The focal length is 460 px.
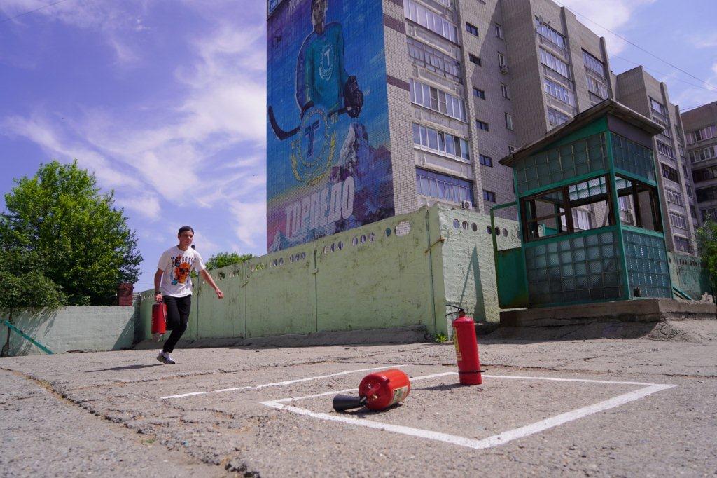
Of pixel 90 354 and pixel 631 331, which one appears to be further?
pixel 90 354

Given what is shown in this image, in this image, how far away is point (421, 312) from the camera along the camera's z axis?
9391 mm

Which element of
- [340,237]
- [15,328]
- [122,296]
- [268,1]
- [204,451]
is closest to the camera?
[204,451]

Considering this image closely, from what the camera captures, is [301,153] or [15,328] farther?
[301,153]

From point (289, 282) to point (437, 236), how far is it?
5450 mm

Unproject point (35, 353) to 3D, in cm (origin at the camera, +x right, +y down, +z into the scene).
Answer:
(-1346, 477, 1912)

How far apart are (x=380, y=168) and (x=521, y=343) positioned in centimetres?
1690

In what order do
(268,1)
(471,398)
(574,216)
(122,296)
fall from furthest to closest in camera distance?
1. (268,1)
2. (574,216)
3. (122,296)
4. (471,398)

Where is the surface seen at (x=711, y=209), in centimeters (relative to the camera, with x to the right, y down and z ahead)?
(3668, -310, 4778)

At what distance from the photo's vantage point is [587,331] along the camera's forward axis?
8.06 metres

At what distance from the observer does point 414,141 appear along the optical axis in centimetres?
2430

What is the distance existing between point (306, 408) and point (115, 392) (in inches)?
76.8

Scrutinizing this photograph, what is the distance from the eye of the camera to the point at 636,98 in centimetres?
4191

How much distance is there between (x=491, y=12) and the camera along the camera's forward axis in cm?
3247

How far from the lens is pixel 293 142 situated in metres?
30.2

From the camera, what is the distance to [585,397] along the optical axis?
2.97 m

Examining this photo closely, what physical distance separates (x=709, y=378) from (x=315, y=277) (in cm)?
943

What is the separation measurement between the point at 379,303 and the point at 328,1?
24309 millimetres

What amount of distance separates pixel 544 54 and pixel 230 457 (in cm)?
3610

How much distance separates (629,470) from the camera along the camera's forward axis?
169 centimetres

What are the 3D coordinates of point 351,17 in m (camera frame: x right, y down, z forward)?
(-0.38, -12.73, 26.47)

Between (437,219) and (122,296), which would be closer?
(437,219)

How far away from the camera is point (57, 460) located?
6.88 feet
